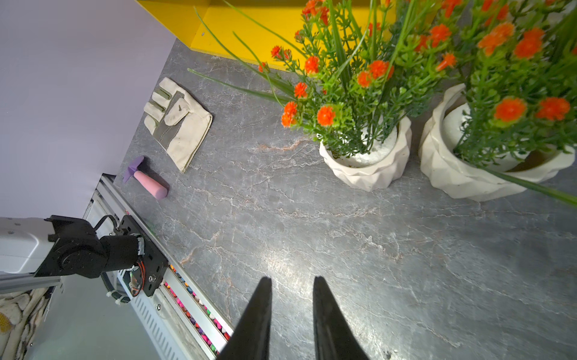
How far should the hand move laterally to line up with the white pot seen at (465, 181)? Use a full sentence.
Measured left/right from the fingertips, the white pot seen at (465, 181) sits 13.7 centimeters right.

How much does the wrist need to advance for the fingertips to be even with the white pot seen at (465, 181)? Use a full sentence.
For the fingertips to be even with the white pot seen at (465, 181), the arm must advance 7.8 centimeters.

